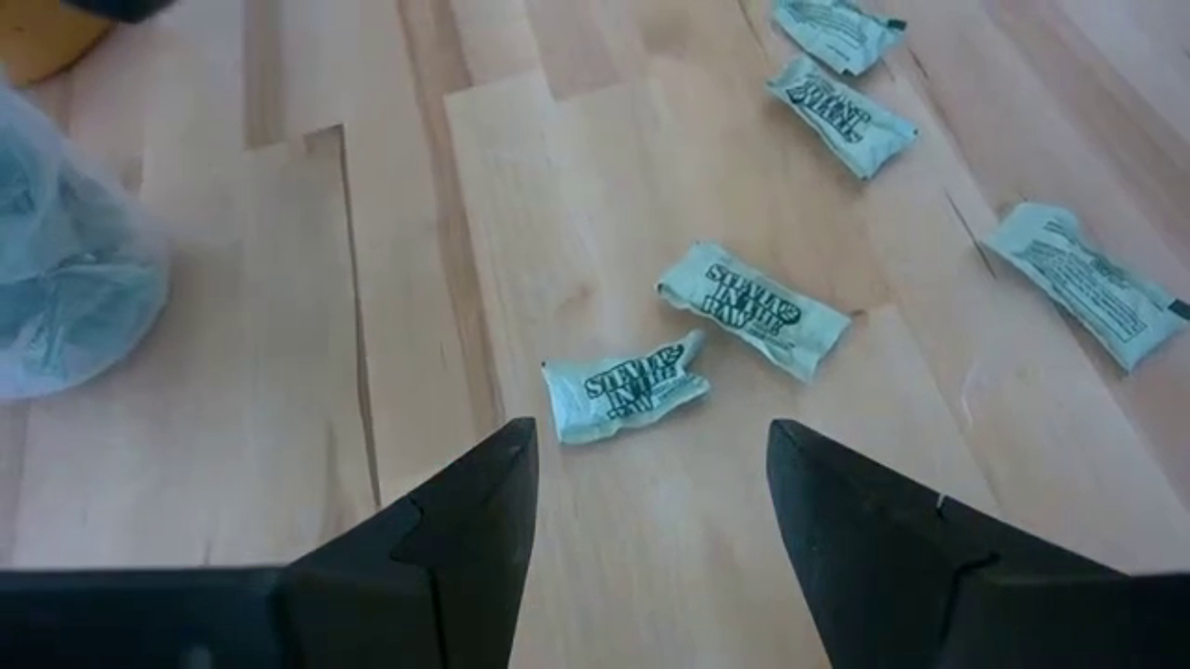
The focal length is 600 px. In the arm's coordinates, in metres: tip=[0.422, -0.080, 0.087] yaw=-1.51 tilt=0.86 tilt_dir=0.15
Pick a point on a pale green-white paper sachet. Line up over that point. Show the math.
Pale green-white paper sachet: pixel (713, 287)
Where the gripper would land: (661, 529)
Gap right in the image ≈ 0.019 m
Gap up in the image ≈ 0.071 m
Image right, in the arm's axes = (cos(yaw), sin(yaw)) = (cos(-1.51), sin(-1.51)) = (0.061, -0.998)
Image up, in the arm's axes = (-sin(yaw), cos(yaw)) = (0.998, 0.061)
Move = gap right * image right + gap up * image up = 0.019 * (0.061, -0.998) + 0.071 * (0.998, 0.061) = (0.072, -0.015) m
Goal = tip + move = (0.422, -0.080) + (0.072, -0.015) = (0.494, -0.095) m
Distance to move = sqrt(0.072^2 + (-0.015)^2) = 0.074 m
Lined up before the move (within 0.02 m)? 0.074 >= 0.02, so no
